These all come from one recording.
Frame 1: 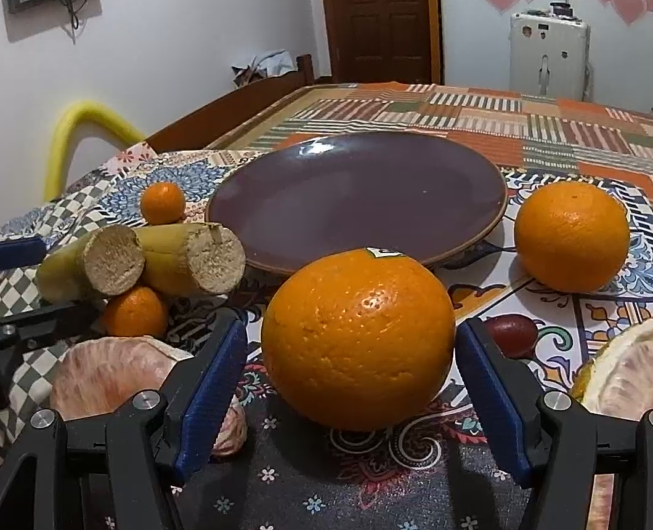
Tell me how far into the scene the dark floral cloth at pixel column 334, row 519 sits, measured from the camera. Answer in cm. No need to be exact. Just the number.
11
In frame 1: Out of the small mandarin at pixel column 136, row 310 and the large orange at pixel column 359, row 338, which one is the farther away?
small mandarin
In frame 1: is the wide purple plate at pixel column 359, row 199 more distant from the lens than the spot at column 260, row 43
No.
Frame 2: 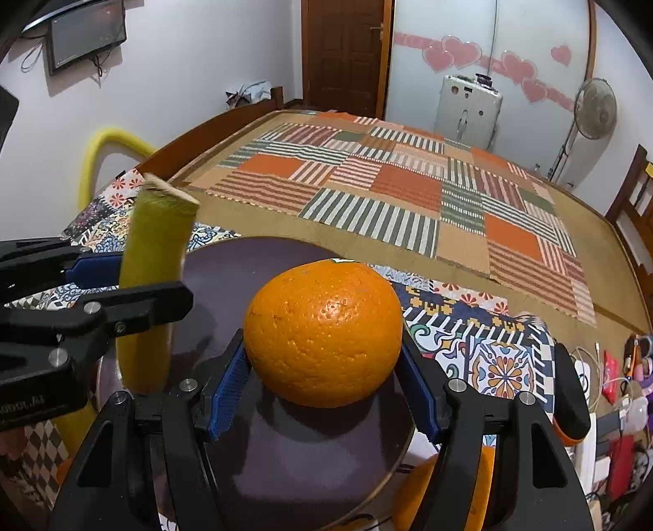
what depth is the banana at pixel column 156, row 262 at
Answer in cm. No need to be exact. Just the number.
9
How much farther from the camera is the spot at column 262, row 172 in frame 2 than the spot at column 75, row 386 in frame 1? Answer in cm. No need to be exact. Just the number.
52
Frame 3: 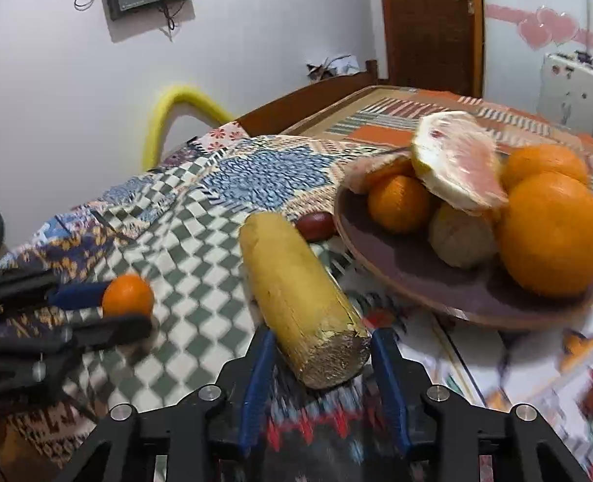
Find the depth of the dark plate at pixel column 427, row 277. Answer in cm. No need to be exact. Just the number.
14
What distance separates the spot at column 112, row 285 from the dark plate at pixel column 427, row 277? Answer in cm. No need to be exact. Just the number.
17
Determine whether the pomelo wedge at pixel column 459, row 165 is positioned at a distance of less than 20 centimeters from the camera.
Yes.
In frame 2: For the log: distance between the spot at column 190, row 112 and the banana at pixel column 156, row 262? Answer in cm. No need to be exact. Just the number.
165
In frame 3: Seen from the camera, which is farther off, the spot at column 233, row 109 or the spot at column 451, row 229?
spot at column 233, row 109
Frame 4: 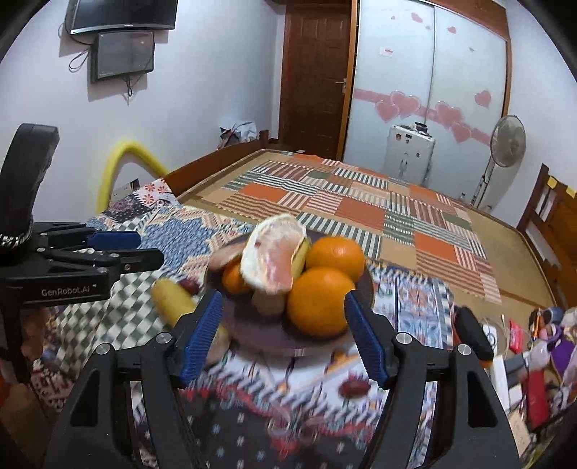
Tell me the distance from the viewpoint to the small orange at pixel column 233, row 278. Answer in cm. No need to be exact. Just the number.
22
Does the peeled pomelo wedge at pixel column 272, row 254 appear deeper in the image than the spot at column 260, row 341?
Yes.
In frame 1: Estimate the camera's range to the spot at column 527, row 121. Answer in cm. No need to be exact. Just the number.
86
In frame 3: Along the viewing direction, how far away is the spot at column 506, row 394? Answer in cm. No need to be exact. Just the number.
10
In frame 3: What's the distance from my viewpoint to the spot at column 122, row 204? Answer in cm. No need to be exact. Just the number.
36
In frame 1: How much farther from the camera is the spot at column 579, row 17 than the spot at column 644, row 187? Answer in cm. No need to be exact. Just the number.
74
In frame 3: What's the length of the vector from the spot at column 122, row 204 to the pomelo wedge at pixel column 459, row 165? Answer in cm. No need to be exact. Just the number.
39
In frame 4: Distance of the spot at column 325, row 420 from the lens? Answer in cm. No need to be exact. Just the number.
14
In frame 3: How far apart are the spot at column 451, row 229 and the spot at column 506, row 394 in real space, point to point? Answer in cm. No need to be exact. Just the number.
8
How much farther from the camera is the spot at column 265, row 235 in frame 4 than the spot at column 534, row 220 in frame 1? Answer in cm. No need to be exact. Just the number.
7
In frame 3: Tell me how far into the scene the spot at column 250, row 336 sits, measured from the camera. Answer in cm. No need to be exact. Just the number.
15
